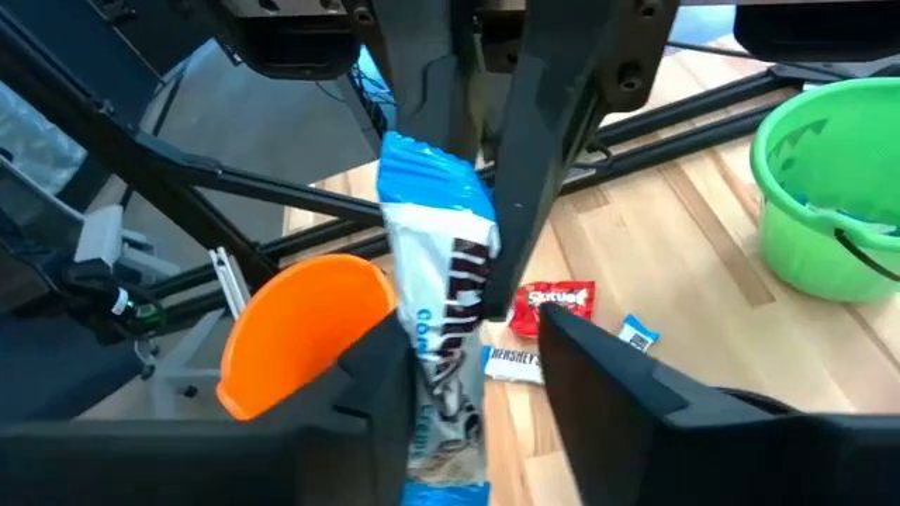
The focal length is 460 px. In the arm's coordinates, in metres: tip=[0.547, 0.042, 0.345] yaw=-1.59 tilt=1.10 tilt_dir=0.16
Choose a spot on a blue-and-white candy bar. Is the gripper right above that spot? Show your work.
Blue-and-white candy bar: at (439, 304)
Going straight down, the gripper lands at: (492, 327)
Error right in the picture ~ -0.004 m
Error up in the picture ~ -0.008 m, after correcting for the viewing angle (in raw pixels, the point is above the landing spot)
Picture right, in the arm's axes = (cos(yaw), sin(yaw)) = (cos(-1.59), sin(-1.59)) = (-0.019, -1.000)
Picture up, in the arm's axes = (-sin(yaw), cos(yaw)) = (1.000, -0.019)
Move = error right * picture right + error up * picture up = -0.004 * (-0.019, -1.000) + (-0.008) * (1.000, -0.019) = (-0.008, 0.004) m
Goal = tip + move = (0.547, 0.042) + (-0.008, 0.004) = (0.539, 0.046) m
Length of the move = sqrt((-0.008)**2 + 0.004**2) = 0.009 m
Lined up (within 0.02 m)? 0.009 < 0.02, so yes
